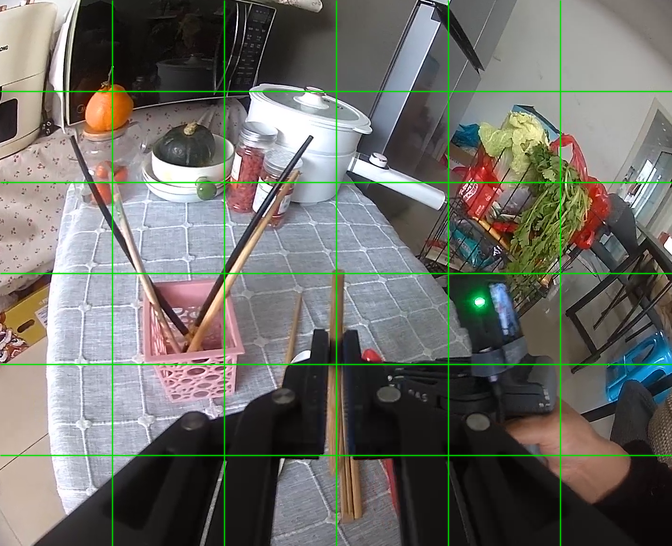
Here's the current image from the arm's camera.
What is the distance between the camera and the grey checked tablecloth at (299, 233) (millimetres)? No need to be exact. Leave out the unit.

481

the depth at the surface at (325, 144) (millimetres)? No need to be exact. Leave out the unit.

443

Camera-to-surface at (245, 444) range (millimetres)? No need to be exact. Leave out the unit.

60

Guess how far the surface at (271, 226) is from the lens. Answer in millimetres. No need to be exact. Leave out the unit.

467

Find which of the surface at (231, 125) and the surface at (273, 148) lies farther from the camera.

surface at (231, 125)

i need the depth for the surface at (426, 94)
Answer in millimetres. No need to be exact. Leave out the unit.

657

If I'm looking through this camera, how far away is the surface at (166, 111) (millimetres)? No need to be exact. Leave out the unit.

482

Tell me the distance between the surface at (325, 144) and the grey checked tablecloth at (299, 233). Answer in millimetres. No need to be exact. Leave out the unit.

155

